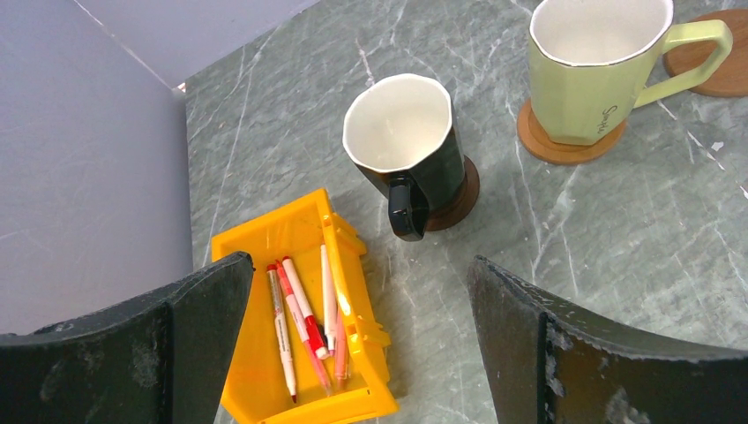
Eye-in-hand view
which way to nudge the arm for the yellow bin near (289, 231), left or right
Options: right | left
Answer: left
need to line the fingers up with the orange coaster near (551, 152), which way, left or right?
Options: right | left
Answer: right
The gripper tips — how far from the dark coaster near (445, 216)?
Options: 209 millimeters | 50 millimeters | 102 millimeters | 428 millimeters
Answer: 209 millimeters
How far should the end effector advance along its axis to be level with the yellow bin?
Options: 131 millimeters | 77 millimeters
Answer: 131 millimeters
